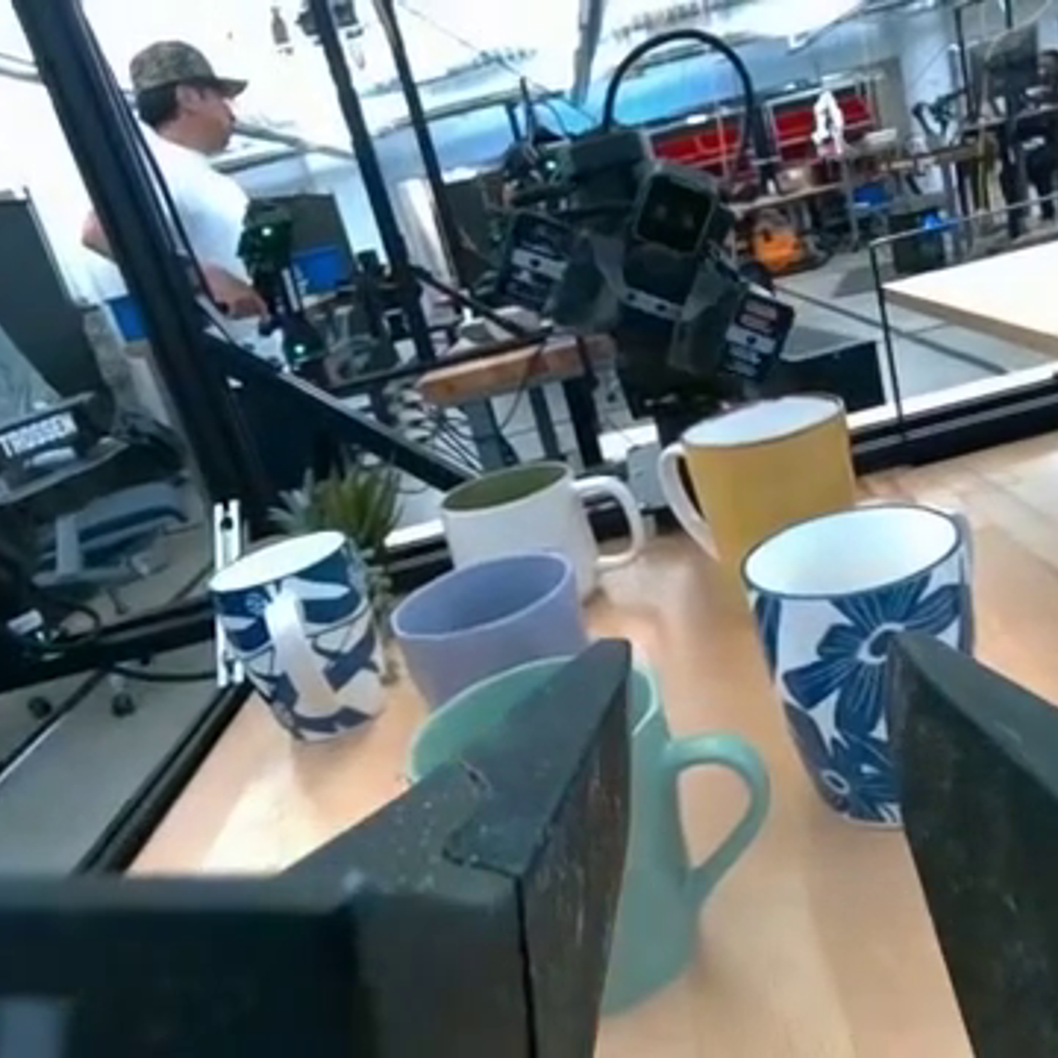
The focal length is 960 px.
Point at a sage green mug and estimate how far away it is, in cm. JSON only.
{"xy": [665, 891], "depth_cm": 31.9}
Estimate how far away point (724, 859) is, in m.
0.322
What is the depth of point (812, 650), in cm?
34.8
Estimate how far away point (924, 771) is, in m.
0.099
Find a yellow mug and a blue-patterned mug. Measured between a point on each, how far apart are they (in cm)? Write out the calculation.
Yellow mug: at (765, 454), depth ≈ 57.5 cm
Blue-patterned mug: at (841, 598), depth ≈ 33.2 cm
Offset across the image ≈ 6.8 cm
Depth offset = 57.5 - 33.2 = 24.3 cm
Total distance = √(offset across the image² + depth offset²) = √(6.8² + 24.3²) = 25.2 cm
